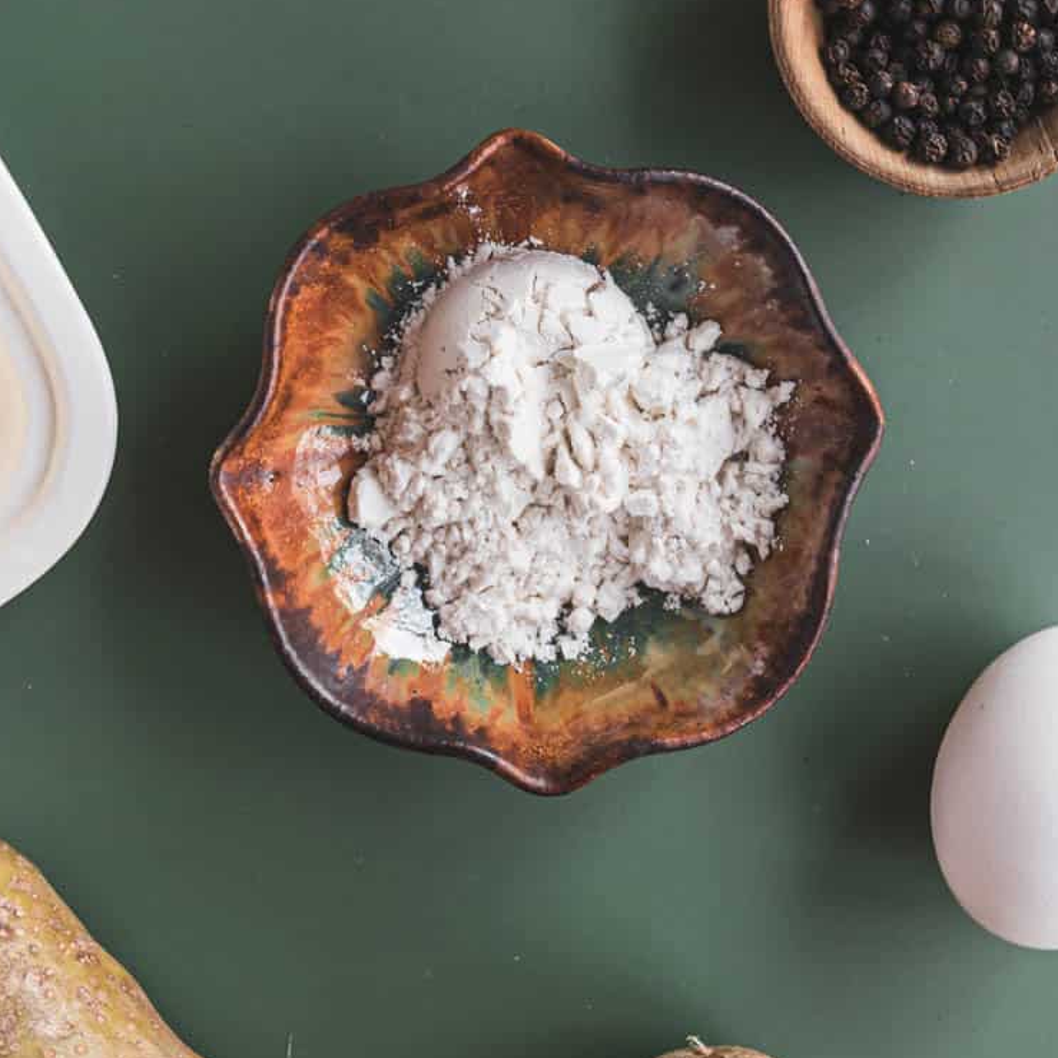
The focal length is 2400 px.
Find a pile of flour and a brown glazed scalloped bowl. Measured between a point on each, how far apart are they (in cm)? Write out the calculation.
Pile of flour: at (561, 457), depth ≈ 40.5 cm
Brown glazed scalloped bowl: at (650, 640), depth ≈ 42.8 cm
Offset across the image ≈ 3.7 cm
Depth offset = 42.8 - 40.5 = 2.3 cm
Distance = √(offset across the image² + depth offset²) = √(3.7² + 2.3²) = 4.4 cm
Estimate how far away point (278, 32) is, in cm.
44.2
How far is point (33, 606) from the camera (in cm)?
44.0
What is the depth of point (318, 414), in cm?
42.5
